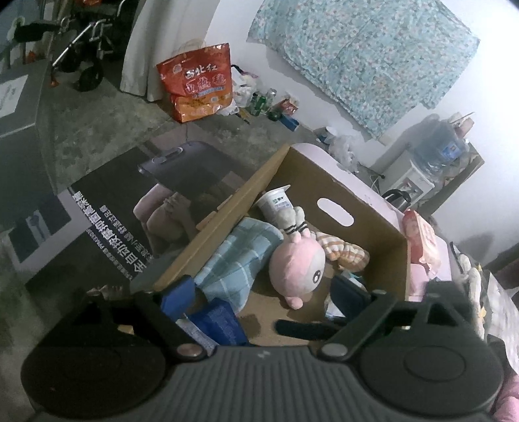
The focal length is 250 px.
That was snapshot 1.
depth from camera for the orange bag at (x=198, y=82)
around 118.7 cm
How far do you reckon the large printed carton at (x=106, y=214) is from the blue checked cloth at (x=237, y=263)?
around 25.5 cm
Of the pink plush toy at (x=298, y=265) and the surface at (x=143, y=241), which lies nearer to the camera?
the pink plush toy at (x=298, y=265)
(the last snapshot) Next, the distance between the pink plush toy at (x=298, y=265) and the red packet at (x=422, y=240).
around 46.2 cm
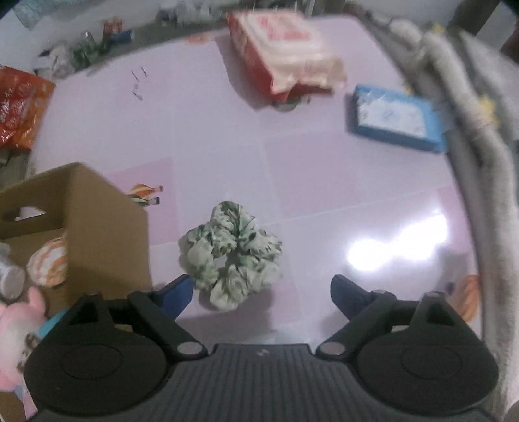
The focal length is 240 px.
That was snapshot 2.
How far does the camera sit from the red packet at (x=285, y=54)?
around 22.9 cm
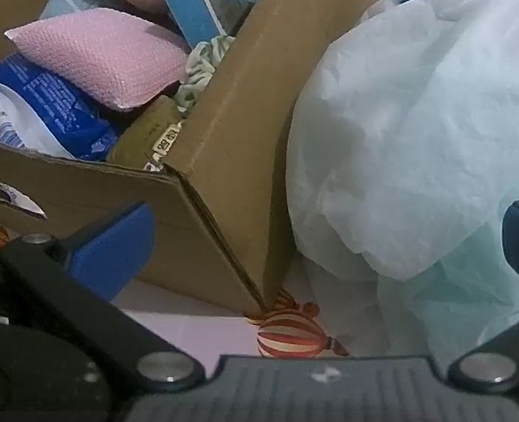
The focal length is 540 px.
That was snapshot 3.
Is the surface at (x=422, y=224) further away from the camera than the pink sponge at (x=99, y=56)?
no
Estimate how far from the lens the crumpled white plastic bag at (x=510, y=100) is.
around 16.0 cm
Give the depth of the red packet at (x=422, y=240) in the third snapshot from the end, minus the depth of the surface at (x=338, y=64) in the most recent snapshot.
36.2 cm
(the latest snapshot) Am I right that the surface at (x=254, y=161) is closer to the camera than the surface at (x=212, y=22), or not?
yes
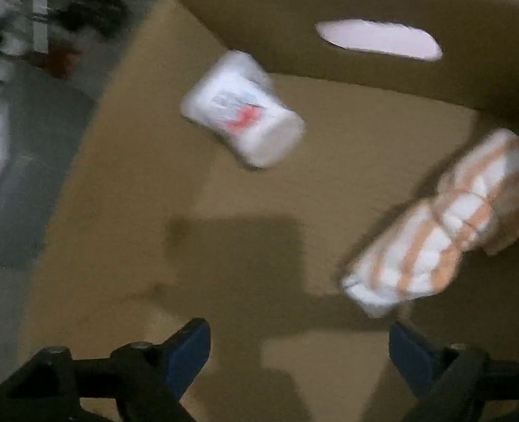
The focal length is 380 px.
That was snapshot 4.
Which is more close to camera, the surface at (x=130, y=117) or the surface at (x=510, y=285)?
the surface at (x=510, y=285)
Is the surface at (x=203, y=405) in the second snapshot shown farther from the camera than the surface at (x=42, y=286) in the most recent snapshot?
no
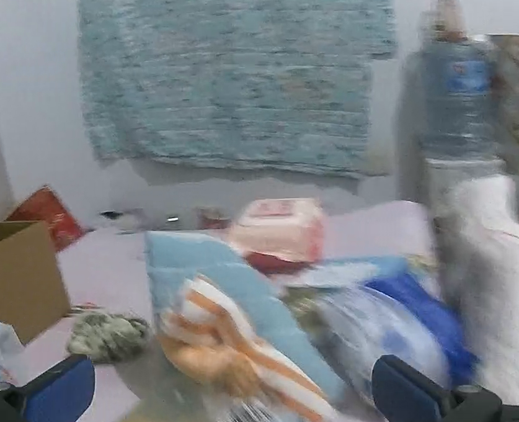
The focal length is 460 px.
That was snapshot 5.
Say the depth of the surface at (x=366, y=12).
around 162.5 cm
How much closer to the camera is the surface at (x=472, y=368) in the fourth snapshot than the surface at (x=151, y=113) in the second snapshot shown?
19.0 cm
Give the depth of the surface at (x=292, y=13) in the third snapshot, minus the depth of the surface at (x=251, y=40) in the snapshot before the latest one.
-4.7 cm
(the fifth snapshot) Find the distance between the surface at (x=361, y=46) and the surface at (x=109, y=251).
around 132.4 cm
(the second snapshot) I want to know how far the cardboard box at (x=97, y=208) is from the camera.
around 13.9 cm
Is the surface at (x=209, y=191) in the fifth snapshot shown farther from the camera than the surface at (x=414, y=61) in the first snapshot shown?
yes
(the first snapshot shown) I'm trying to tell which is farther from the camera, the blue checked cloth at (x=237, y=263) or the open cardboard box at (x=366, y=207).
the open cardboard box
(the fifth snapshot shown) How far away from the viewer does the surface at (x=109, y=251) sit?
around 73.9 cm
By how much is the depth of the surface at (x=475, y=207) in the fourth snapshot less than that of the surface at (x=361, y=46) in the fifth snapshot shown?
148.7 cm
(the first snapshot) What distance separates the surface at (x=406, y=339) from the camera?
around 5.8 cm
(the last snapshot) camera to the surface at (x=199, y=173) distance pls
around 200.8 cm
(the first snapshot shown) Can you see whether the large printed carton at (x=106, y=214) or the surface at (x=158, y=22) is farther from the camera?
the surface at (x=158, y=22)
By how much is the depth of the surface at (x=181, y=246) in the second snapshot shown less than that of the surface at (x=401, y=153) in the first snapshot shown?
141.0 cm
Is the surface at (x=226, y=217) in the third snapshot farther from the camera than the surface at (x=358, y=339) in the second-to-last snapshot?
no
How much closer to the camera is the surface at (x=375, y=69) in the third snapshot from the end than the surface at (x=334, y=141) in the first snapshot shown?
149.1 cm
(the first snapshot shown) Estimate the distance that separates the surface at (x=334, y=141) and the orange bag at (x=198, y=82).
around 101.9 cm
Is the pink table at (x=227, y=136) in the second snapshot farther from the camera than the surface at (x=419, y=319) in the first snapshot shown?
yes
